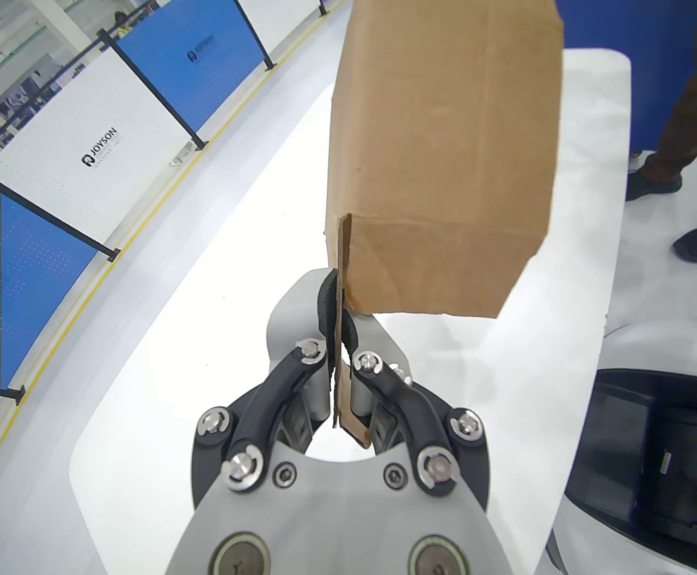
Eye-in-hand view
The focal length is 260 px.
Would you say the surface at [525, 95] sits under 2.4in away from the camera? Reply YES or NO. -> NO
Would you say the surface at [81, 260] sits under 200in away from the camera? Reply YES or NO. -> YES
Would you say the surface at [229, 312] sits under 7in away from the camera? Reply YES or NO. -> NO
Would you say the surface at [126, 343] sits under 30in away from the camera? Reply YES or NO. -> NO
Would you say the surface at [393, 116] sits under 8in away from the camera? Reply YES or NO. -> YES
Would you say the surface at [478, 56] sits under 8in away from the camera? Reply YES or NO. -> YES
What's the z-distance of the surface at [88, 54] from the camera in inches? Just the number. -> 69.7
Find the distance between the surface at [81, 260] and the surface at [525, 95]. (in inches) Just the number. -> 116.1
